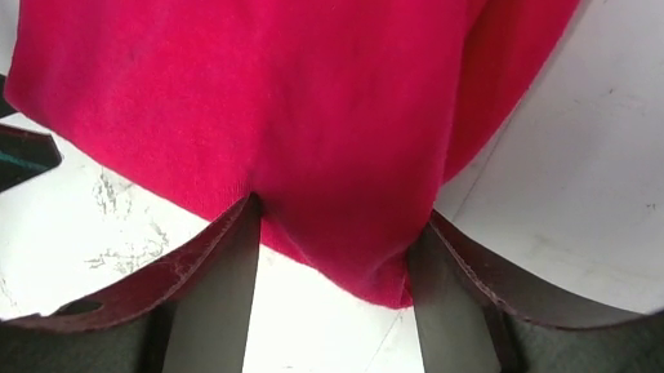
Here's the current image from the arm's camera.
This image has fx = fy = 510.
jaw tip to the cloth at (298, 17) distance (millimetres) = 56
